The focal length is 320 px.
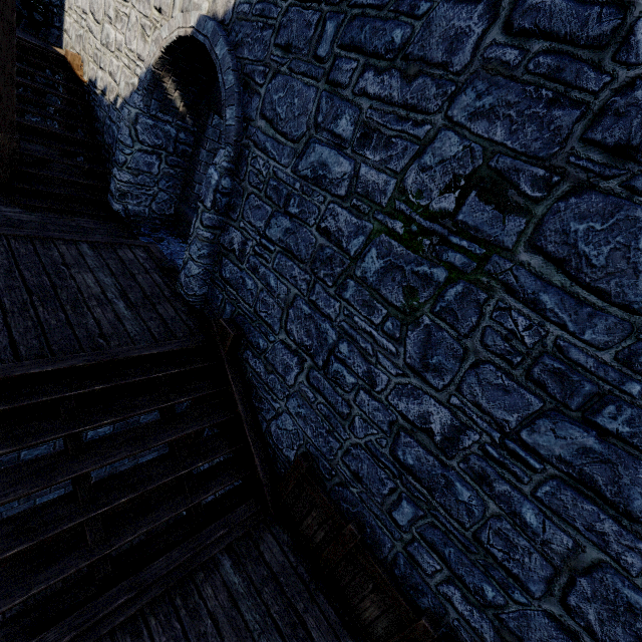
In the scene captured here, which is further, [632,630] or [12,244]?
[12,244]

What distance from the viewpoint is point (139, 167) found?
652 cm

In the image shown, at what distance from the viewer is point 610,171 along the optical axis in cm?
209

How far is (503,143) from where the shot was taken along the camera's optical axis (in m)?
2.45

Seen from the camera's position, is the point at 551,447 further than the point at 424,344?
No

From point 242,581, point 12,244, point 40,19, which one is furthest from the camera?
point 40,19

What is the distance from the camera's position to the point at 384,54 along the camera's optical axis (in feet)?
9.77

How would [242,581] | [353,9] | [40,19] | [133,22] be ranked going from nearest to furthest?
[353,9]
[242,581]
[133,22]
[40,19]

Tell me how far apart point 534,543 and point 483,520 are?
0.37 m

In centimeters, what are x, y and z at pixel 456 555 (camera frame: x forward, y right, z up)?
(297, 126, -217)

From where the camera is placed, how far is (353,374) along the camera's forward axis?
11.6 ft

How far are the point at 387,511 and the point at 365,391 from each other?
4.20ft

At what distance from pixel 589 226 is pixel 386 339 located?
177cm

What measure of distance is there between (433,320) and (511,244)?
854 mm

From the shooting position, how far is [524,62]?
2.32 meters

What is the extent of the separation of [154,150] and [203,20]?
276 cm

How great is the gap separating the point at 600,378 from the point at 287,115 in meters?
3.99

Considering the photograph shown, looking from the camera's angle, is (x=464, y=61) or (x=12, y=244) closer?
(x=464, y=61)

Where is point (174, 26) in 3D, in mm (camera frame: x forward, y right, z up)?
(4973, -2277, 4561)

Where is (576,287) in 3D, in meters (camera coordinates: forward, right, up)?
(2.25, 1.79, 0.24)

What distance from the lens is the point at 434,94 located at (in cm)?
273

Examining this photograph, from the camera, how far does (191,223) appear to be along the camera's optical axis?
6.85 m

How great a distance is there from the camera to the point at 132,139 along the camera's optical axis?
6.17 m
